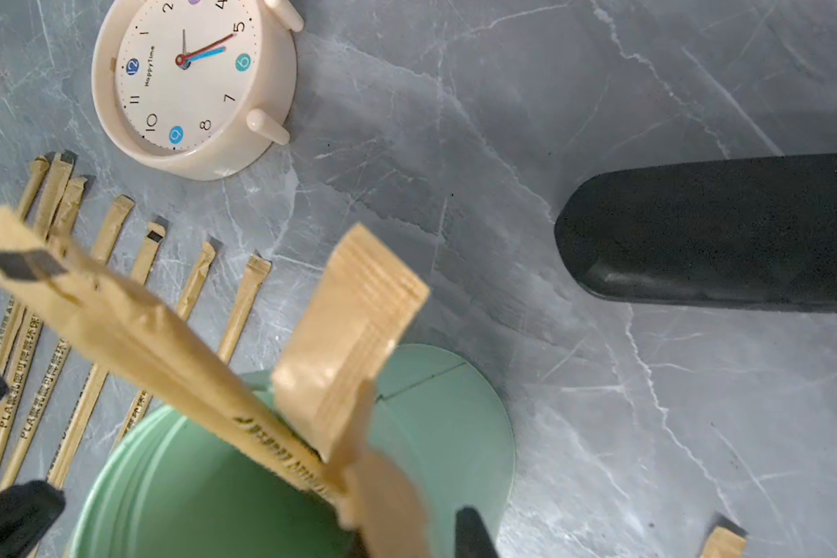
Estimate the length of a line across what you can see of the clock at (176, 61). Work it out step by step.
Physical size ≈ 13.1 cm
Endpoints: (93, 51), (295, 77)
Size in pixels = sqrt((295 - 93)^2 + (77 - 51)^2) = 204 px
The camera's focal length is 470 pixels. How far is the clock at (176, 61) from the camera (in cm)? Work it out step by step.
Distance from the camera = focal length * physical size / size in pixels = 470 * 13.1 / 204 = 30.2 cm
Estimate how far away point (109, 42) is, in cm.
29.9
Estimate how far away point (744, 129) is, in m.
0.228
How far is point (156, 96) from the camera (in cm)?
29.2
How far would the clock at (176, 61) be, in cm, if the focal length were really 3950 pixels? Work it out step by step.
Distance from the camera = focal length * physical size / size in pixels = 3950 * 13.1 / 204 = 253.7 cm
